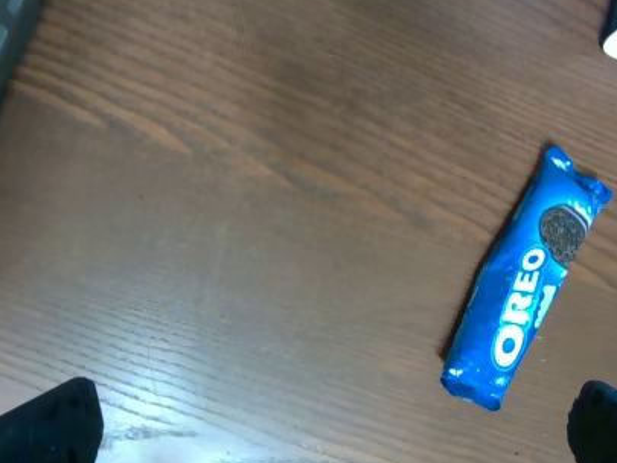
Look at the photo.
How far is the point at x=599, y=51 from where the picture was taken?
roughly 0.389 m

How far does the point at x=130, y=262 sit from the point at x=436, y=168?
roughly 0.230 m

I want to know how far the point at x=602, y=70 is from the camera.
roughly 0.389 m

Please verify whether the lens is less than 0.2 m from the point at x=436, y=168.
no

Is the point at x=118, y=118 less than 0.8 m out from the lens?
yes

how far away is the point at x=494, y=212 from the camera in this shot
roughly 0.375 m

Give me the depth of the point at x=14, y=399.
roughly 0.333 m

